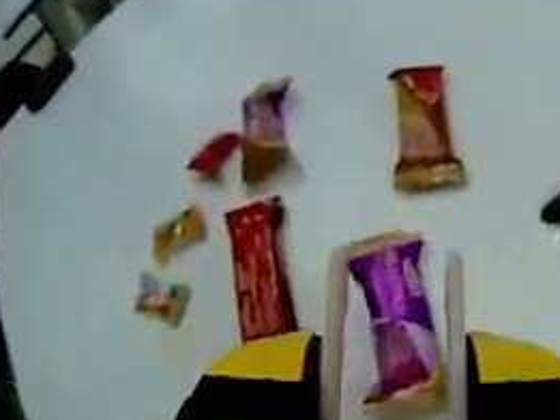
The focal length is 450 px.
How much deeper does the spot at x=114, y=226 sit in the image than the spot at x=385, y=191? The front-to-back separation from the spot at x=385, y=191 back to the spot at x=114, y=226 is 10.6 cm.
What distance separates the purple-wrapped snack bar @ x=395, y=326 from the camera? From where the picture was taken, the purple-wrapped snack bar @ x=395, y=326 is about 18.8 cm away.
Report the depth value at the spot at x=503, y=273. The spot at x=503, y=273 sits 18.6 cm from the camera.
